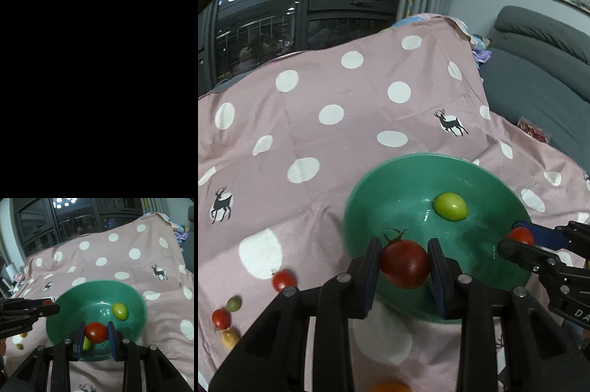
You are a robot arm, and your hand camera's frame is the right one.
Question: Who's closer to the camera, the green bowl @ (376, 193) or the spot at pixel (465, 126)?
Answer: Going with the green bowl @ (376, 193).

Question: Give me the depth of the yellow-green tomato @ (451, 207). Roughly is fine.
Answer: Maybe 0.25 m.

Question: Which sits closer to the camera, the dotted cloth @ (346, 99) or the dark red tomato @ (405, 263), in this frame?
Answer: The dark red tomato is closer to the camera.

